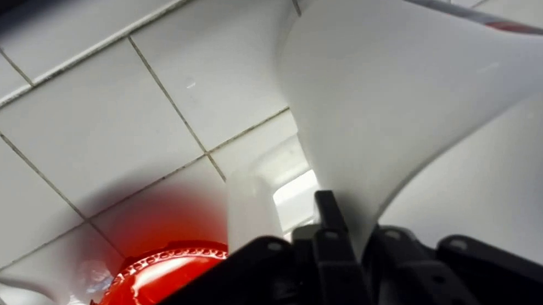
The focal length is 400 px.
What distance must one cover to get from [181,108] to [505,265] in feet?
0.794

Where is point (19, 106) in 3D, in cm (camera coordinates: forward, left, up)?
(27.3, 17.1, 3.1)

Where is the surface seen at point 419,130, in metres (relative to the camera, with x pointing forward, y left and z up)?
(0.131, -0.048, 0.007)

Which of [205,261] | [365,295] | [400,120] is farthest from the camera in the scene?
[205,261]

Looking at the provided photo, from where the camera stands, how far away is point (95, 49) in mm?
269

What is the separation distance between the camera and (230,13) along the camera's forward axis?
11.07 inches

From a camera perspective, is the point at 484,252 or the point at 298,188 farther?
the point at 298,188

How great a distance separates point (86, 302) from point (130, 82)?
0.212 m

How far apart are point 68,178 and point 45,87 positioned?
0.235ft

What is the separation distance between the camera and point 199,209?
347 millimetres

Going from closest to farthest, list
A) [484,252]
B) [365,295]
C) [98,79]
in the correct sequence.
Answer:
[365,295] < [484,252] < [98,79]

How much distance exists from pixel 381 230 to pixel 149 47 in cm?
21.3

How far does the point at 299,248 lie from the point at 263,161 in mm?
216

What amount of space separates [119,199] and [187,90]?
10.7 cm

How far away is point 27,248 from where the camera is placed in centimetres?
32.2

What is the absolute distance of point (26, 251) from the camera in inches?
12.71

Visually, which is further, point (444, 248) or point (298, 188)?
point (298, 188)

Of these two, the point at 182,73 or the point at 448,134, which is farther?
the point at 182,73

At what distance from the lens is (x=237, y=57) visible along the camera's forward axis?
0.970ft

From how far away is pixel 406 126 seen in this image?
136 millimetres

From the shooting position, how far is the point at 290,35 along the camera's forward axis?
11.33 inches

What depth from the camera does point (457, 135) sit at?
0.119m

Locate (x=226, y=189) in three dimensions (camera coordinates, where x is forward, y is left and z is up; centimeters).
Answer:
(34.3, 3.9, -3.2)
